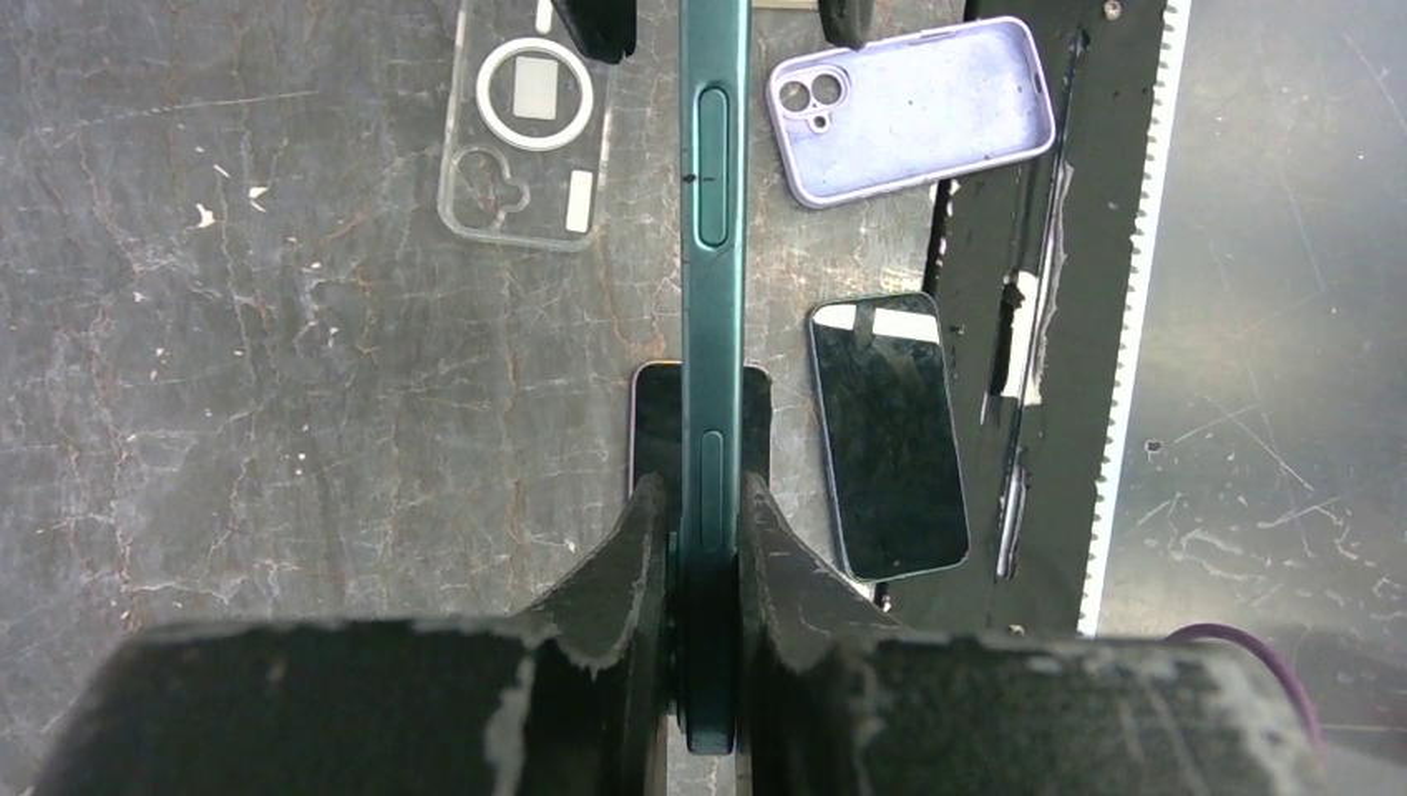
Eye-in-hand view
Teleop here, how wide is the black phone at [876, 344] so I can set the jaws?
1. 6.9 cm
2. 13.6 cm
1
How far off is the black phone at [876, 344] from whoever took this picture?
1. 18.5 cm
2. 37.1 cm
2
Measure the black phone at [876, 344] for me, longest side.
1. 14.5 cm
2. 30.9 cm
1
